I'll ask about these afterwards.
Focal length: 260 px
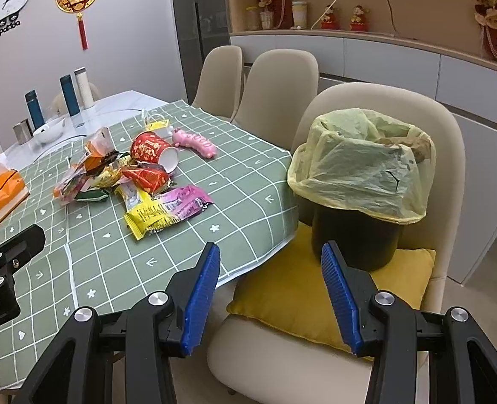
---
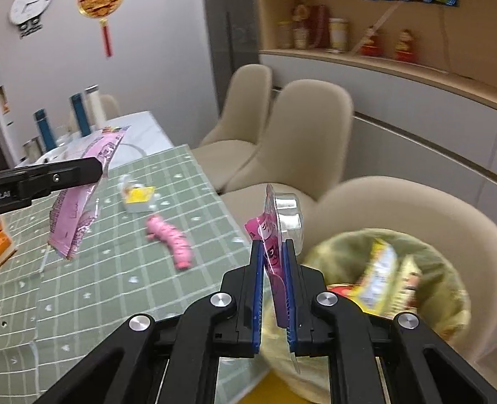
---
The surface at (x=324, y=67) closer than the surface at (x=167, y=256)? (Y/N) N
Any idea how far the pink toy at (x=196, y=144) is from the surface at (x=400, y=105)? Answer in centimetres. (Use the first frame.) 44.6 cm
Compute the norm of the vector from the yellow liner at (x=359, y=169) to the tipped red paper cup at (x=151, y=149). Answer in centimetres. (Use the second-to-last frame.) 35.7 cm
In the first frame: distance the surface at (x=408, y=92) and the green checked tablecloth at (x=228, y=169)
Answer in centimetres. 42.2 cm
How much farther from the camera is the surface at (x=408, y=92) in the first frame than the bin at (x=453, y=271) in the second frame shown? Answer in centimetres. 18.8 cm
